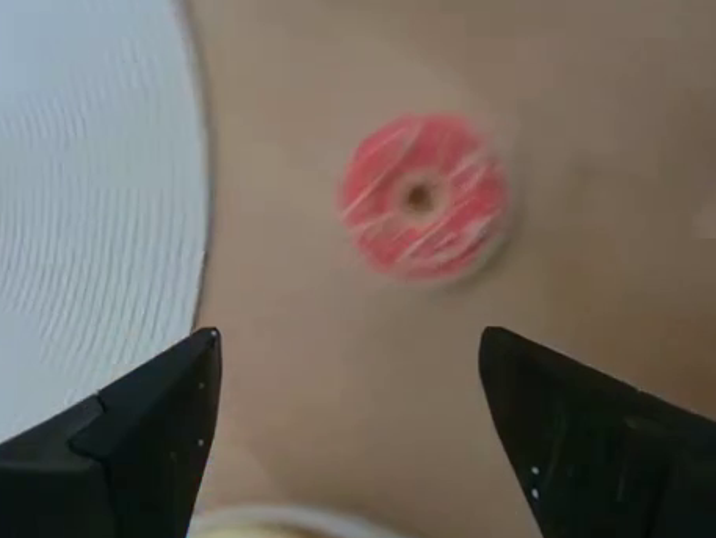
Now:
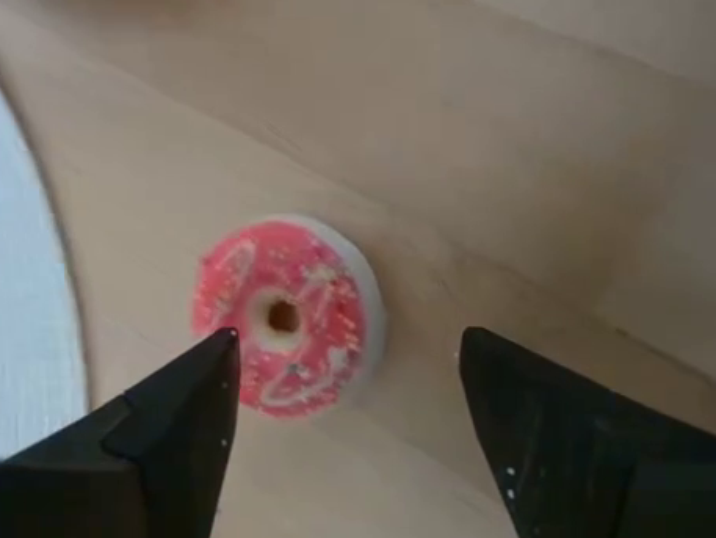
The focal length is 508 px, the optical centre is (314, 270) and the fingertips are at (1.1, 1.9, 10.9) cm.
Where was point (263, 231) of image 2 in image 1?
[426, 120]
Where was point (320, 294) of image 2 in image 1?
[471, 174]
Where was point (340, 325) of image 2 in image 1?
[483, 202]
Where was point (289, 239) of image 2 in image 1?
[449, 128]
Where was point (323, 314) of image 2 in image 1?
[470, 191]
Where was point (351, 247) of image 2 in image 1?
[502, 143]
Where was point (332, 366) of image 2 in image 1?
[470, 237]
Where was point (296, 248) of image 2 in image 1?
[455, 136]
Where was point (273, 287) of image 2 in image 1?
[426, 168]
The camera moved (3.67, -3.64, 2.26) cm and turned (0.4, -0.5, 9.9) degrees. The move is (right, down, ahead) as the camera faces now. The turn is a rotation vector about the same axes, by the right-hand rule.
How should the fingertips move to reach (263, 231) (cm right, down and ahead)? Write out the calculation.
Same point in image 1: (426, 120)
Lens distortion: small
Without the rotation = (426, 120) rotated by (-0.4, 0.5, -9.9) degrees = (403, 106)
Disparity in x = 403 - 263 = 140 px
Pixels from centre = 403 - 314 = 89 px
Depth = (focal length × move right - pixels from centre × move ahead) / disparity = (508 × 3.67 - 89 × 2.26) / 140 = (1864.36 - 201.14) / 140 = 1663.22 / 140 = 11.9 cm
Right of the camera = (x - centre x) × depth / focal length = (263 - 314) × 11.9 / 508 = -1.2 cm
Down from the camera = (y - centre y) × depth / focal length = (231 - 270) × 11.9 / 508 = -0.9 cm
Offset = (right, down, depth) - fingertips = (-1.2, -0.9, 11.9) - (1.1, 1.9, 10.9) = (-2.3, -2.8, 1.0) cm
Between the fingers? no
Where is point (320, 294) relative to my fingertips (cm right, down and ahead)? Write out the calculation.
Same point in image 1: (471, 174)
Lens distortion: small
Without the rotation = (471, 174) rotated by (-0.4, 0.5, -9.9) degrees = (457, 151)
Disparity in y = 151 - 294 = -143 px
Pixels from centre = 151 - 270 = -119 px
Depth = (focal length × move down - pixels from centre × move ahead) / disparity = (508 × (-3.64) - (-119) × 2.26) / (-143) = (-1849.12 - (-268.94)) / (-143) = -1580.18 / (-143) = 11.1 cm
Right of the camera = (x - centre x) × depth / focal length = (320 - 314) × 11.1 / 508 = 0.1 cm
Down from the camera = (y - centre y) × depth / focal length = (294 - 270) × 11.1 / 508 = 0.5 cm
Offset = (right, down, depth) - fingertips = (0.1, 0.5, 11.1) - (1.1, 1.9, 10.9) = (-1.0, -1.4, 0.2) cm
Between the fingers? maybe
